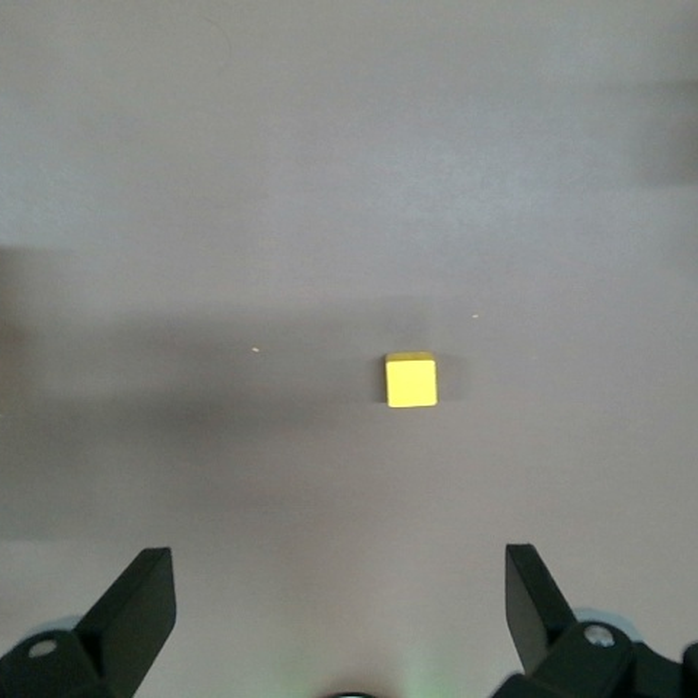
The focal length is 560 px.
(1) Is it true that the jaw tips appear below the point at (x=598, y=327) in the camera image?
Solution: Yes
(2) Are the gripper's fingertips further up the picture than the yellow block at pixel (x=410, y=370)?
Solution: No
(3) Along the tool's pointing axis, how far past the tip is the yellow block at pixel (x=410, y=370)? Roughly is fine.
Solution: Approximately 42 centimetres
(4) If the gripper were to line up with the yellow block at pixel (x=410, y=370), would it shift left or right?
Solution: Right
